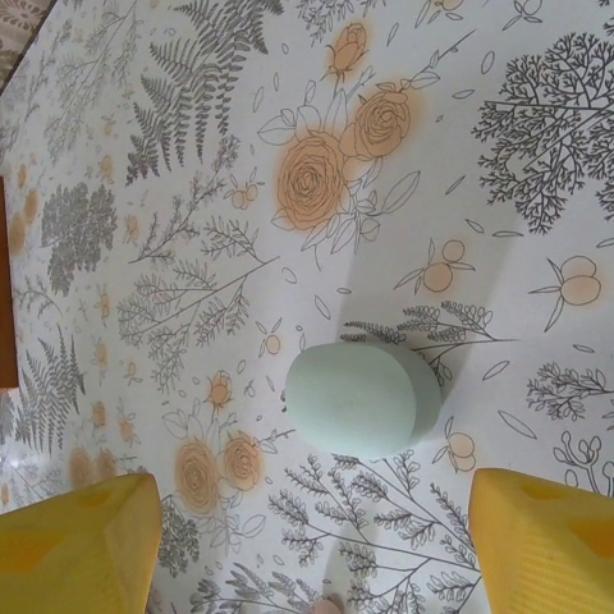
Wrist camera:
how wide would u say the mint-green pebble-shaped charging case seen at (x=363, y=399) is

Roughly 40 millimetres.

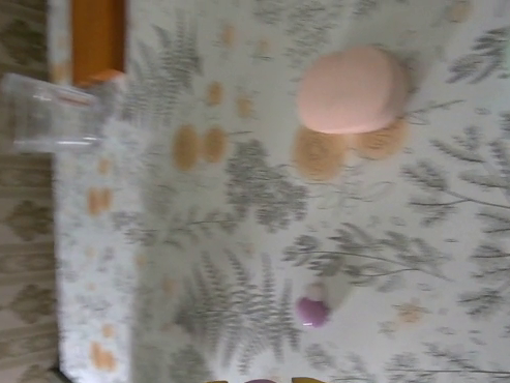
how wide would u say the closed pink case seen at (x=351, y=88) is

Roughly 58 millimetres.

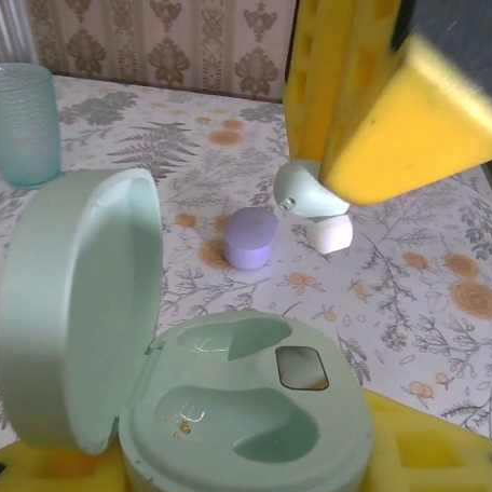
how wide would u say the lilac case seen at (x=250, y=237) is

Roughly 39 millimetres.

